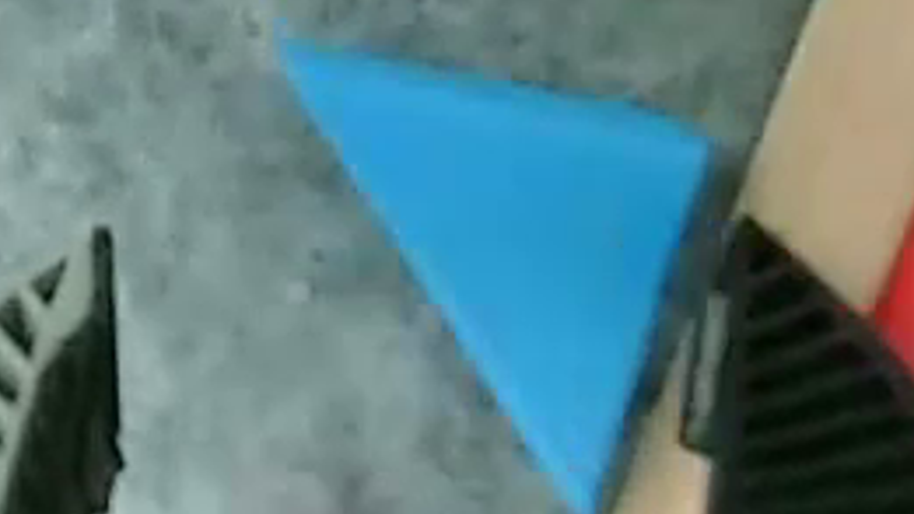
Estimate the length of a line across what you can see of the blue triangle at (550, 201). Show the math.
Actual size ≈ 2.3 cm
Opposite edges: (422, 286), (677, 119)
Size in the image = √((677 − 422)² + (286 − 119)²) = 305 px
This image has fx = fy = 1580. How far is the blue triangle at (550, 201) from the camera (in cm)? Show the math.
Distance from the camera = focal length × actual size / size in the image = 1580 × 2.3 / 305 = 11.9 cm
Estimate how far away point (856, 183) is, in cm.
12.0
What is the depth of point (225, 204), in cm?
12.9
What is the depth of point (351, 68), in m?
0.119
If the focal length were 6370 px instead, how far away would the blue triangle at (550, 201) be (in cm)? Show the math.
Distance from the camera = focal length × actual size / size in the image = 6370 × 2.3 / 305 = 48.0 cm
